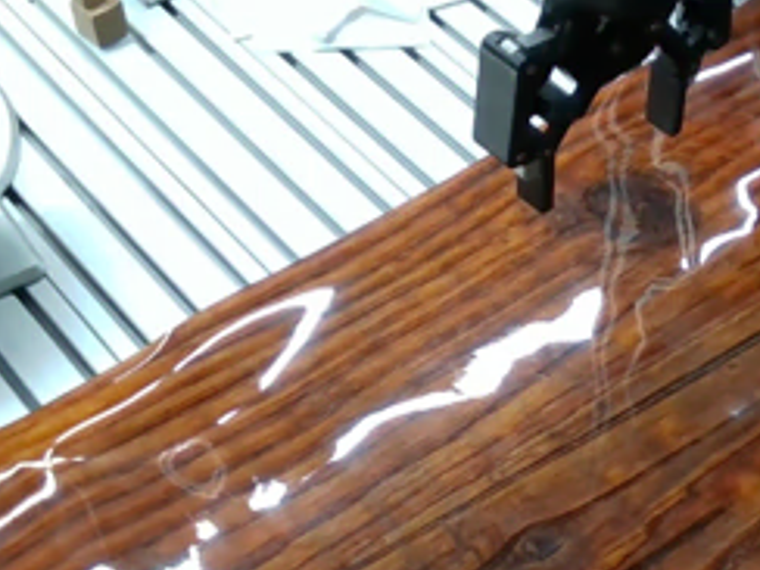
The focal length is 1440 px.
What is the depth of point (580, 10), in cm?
64.8
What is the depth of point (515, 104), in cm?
65.2
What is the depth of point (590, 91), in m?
0.676
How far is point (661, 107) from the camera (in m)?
0.757
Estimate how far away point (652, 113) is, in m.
0.766
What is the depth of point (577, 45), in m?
0.658
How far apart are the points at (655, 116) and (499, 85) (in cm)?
13.4
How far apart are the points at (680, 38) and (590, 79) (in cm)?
5.9
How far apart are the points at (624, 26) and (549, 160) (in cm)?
7.2
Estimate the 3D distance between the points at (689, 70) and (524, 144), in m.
0.110
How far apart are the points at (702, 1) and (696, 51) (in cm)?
2.4
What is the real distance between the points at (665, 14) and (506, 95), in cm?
8.8
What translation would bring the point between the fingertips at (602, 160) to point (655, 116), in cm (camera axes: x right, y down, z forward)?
2.9, -2.7, 1.8
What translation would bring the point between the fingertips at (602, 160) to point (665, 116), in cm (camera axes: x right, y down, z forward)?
3.3, -2.5, 1.1
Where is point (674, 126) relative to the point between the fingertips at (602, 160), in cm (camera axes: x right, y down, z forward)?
3.8, -2.0, 0.9
